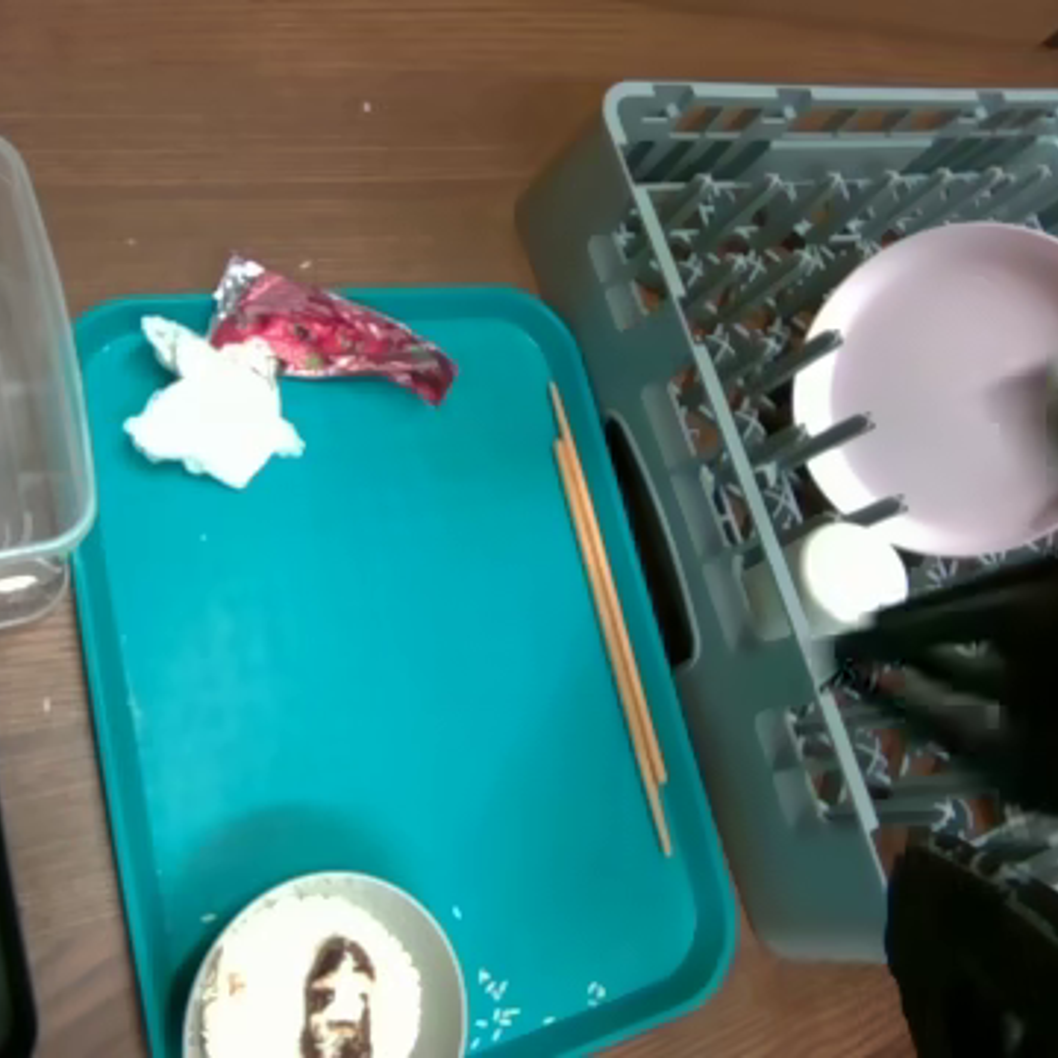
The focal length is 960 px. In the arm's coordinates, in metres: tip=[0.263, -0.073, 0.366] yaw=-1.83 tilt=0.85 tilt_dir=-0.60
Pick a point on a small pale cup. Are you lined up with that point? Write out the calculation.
Small pale cup: at (853, 565)
Going straight down, the gripper lands at: (127, 857)
Error right in the picture: about 0.326 m
Error up in the picture: about 0.144 m
Picture right, in the arm's axes = (cos(yaw), sin(yaw)) = (cos(-1.83), sin(-1.83)) = (-0.256, -0.967)
Picture up, in the arm's axes = (-sin(yaw), cos(yaw)) = (0.967, -0.256)
Move = error right * picture right + error up * picture up = 0.326 * (-0.256, -0.967) + 0.144 * (0.967, -0.256) = (0.056, -0.352) m
Target = tip + move = (0.263, -0.073) + (0.056, -0.352) = (0.319, -0.425) m
Distance to move = sqrt(0.056^2 + (-0.352)^2) = 0.356 m
Lined up (within 0.02 m)? 0.356 >= 0.02, so no
